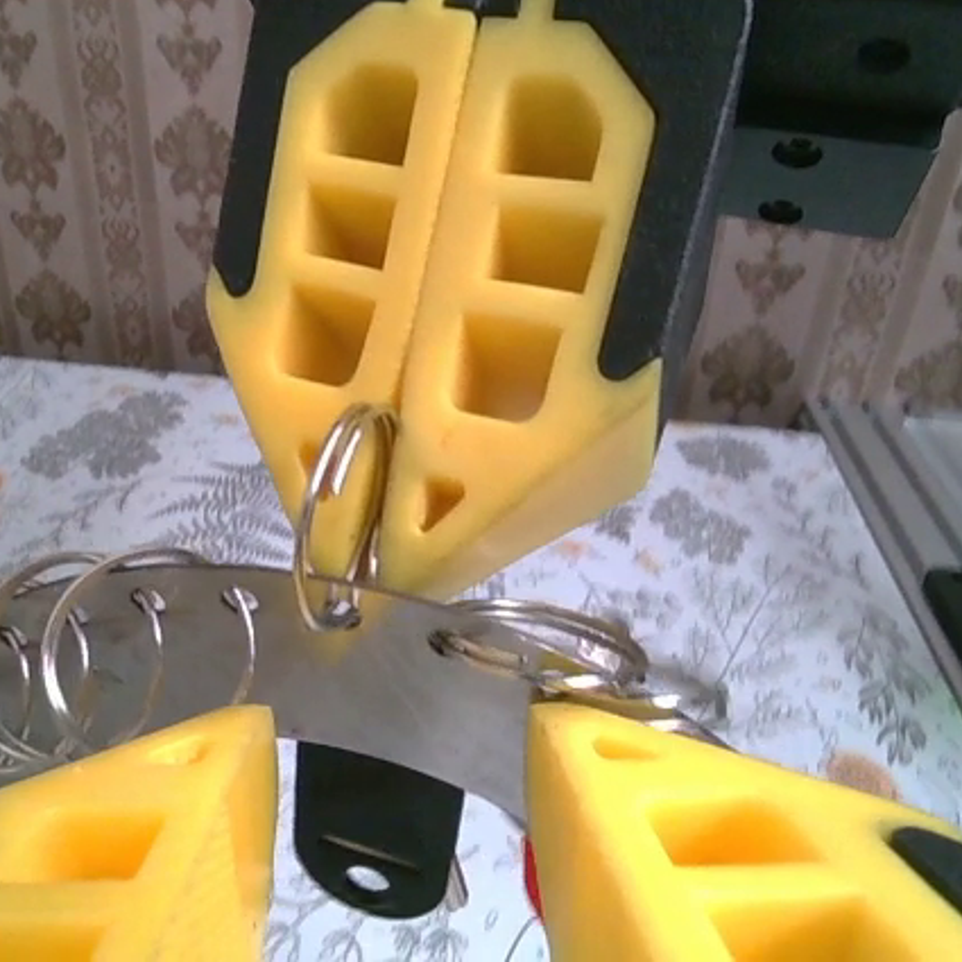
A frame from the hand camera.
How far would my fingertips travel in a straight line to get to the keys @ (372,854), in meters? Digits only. 0.021
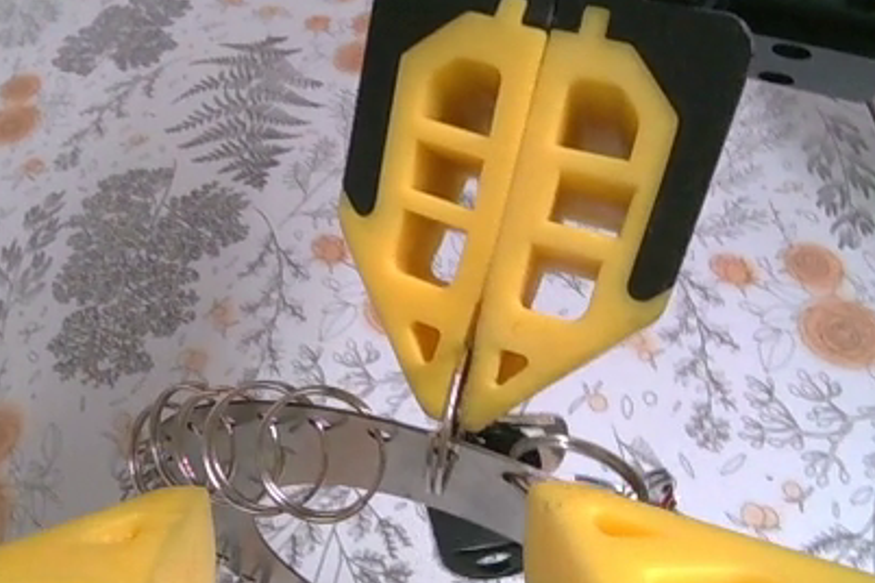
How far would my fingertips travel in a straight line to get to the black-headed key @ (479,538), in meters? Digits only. 0.050
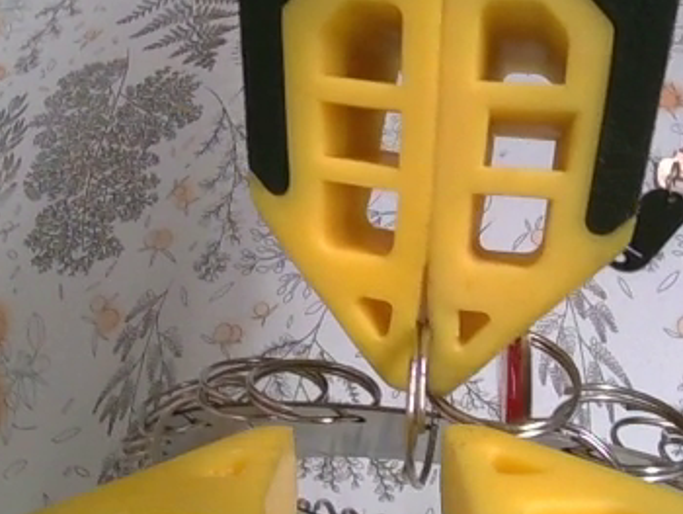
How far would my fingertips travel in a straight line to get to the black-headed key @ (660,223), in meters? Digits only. 0.284
